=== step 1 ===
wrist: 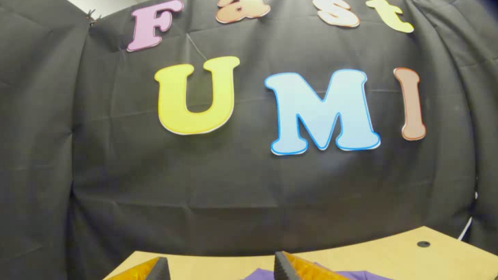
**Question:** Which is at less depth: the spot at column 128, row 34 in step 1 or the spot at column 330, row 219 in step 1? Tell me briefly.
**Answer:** The spot at column 330, row 219 in step 1 is closer.

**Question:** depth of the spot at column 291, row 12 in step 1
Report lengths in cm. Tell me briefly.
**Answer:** Maybe 87.2 centimetres.

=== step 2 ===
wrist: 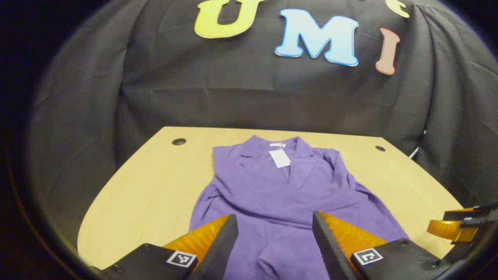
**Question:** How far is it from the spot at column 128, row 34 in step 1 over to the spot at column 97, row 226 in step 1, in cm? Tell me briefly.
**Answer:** Just about 119.3 centimetres.

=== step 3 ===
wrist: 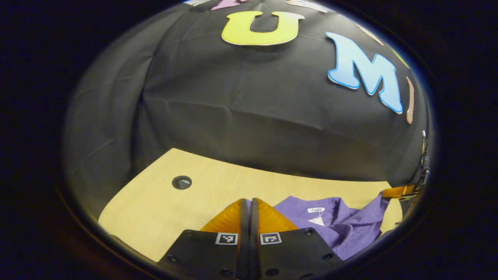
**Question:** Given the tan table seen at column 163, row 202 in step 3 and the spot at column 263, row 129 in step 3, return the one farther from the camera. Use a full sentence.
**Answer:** The farther one is the spot at column 263, row 129 in step 3.

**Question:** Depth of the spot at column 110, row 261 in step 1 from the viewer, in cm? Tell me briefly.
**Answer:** 75.2 centimetres from the camera.

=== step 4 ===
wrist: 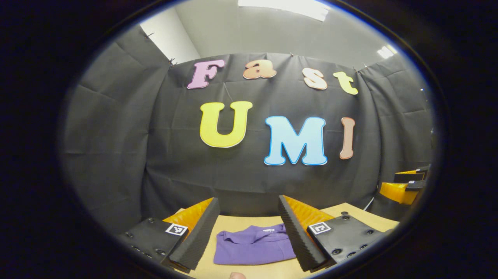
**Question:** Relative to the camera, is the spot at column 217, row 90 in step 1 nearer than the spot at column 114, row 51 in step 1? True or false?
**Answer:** true

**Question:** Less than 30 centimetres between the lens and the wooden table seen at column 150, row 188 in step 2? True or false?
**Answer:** false

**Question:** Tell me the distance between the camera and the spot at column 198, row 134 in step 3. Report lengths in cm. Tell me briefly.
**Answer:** It's about 49.3 centimetres away.

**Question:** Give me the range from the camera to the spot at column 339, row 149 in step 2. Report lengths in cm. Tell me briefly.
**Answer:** About 61.3 centimetres from the camera.

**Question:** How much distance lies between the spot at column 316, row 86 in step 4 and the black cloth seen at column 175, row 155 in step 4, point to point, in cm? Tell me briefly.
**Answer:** Approximately 122.0 centimetres.

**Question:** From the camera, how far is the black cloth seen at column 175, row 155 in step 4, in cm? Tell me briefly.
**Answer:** Maybe 78.3 centimetres.

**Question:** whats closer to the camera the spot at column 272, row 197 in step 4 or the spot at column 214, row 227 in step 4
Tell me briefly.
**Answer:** The spot at column 214, row 227 in step 4 is nearer.

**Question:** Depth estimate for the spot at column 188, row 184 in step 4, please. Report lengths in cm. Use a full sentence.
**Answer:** The camera is 73.4 centimetres from the spot at column 188, row 184 in step 4.

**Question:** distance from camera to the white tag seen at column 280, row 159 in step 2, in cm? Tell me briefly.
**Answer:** I'd estimate 52.7 centimetres.

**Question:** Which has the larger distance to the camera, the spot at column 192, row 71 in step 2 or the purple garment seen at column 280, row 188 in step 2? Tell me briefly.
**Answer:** The spot at column 192, row 71 in step 2 is farther.

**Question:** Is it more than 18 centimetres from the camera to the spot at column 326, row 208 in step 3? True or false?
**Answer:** true

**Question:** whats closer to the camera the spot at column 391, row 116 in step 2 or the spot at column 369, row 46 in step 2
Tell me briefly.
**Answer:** The spot at column 369, row 46 in step 2.

